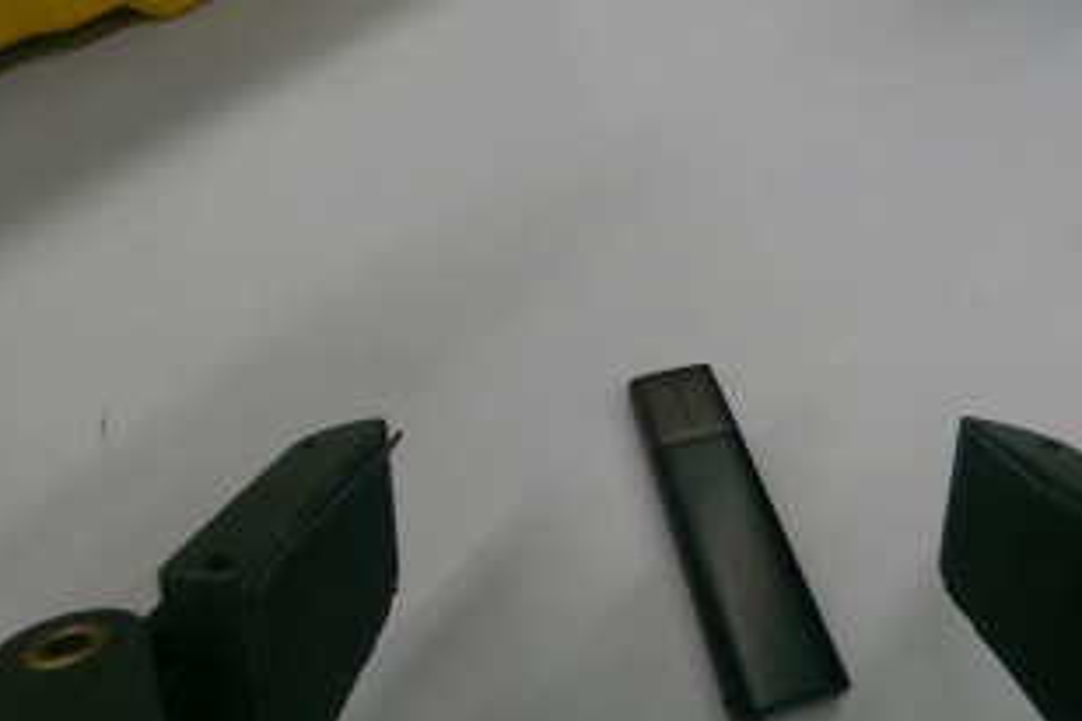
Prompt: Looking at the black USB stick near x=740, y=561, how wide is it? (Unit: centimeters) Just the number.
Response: 1.7

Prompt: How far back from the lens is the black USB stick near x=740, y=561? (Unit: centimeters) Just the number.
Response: 12.0

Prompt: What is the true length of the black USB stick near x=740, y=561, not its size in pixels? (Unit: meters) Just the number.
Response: 0.060

